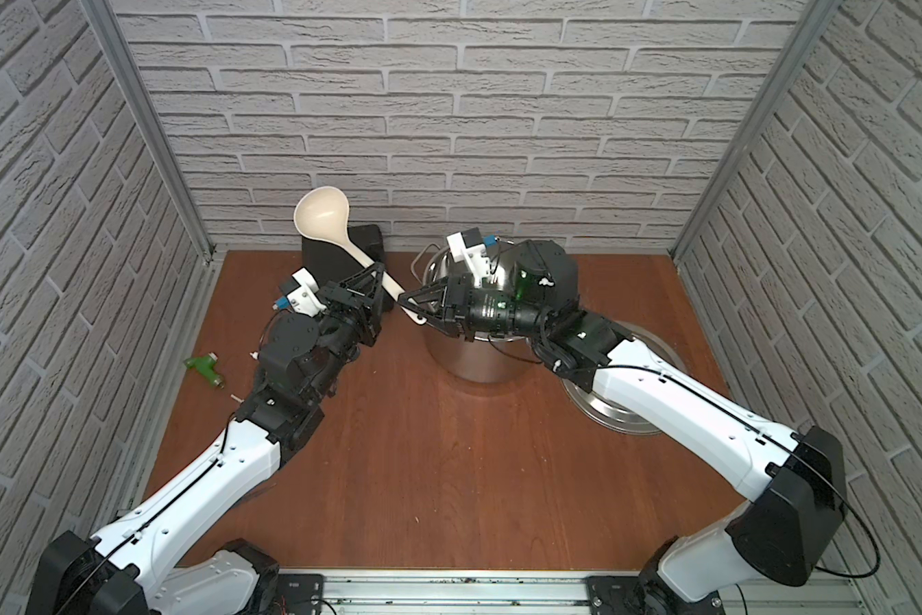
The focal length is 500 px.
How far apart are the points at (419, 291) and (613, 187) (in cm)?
68.7
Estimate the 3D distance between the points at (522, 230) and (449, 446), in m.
0.579
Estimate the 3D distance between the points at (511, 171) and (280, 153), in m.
0.503
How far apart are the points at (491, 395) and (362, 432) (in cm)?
26.4
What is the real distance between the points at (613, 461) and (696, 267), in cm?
57.9
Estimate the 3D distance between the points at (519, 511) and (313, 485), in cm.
35.8
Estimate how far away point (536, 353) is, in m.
0.578
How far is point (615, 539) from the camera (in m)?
0.822
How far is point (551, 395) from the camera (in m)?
0.985
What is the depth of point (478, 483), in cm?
87.6
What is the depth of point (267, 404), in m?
0.580
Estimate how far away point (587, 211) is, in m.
1.187
